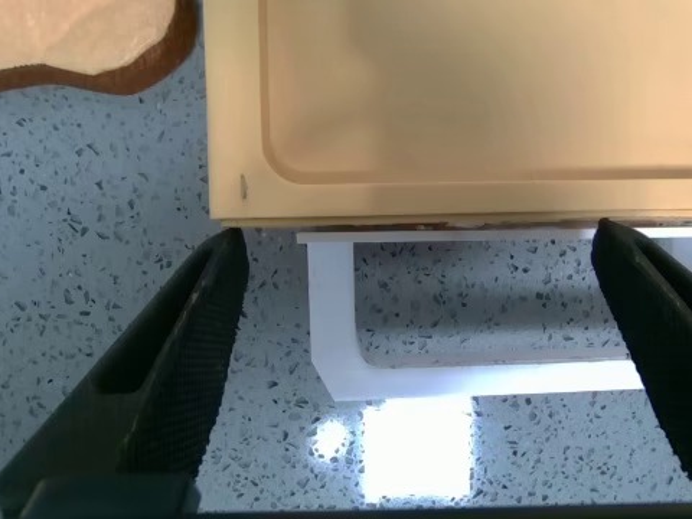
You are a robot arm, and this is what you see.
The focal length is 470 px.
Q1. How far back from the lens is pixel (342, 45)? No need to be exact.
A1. That's 12 cm.

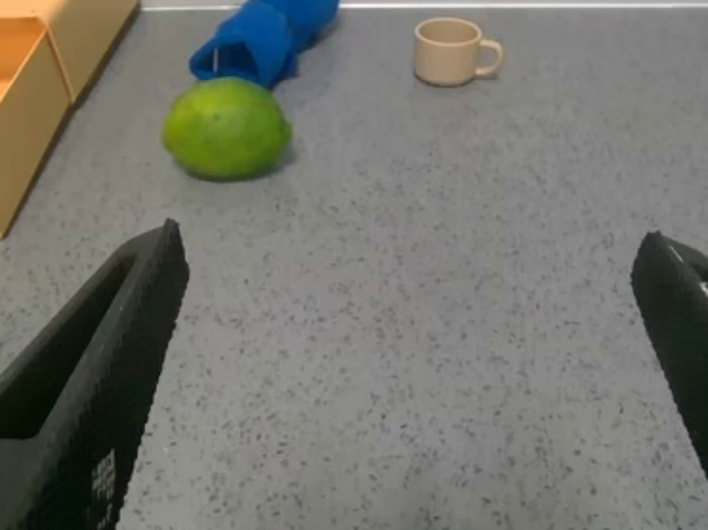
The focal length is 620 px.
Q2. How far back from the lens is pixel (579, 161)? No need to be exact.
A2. That's 44 cm.

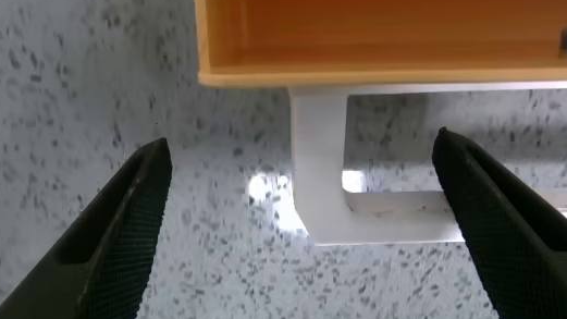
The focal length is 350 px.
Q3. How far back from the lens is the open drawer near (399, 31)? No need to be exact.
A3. That's 12 cm.

